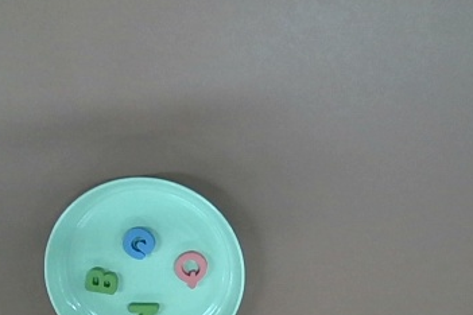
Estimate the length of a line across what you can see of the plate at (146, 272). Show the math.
Physical size ≈ 19.9 cm
Edge pixels: (45, 271), (244, 271)
Size in pixels = 244 - 45 = 199 px
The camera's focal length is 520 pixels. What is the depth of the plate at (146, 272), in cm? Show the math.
Depth = focal length · physical size / size in pixels = 520 · 19.9 / 199 = 52.0 cm
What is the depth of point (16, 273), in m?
0.546
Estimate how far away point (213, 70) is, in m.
0.491
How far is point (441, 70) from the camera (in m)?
0.485
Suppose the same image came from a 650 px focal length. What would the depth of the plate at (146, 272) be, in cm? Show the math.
Depth = focal length · physical size / size in pixels = 650 · 19.9 / 199 = 65.0 cm
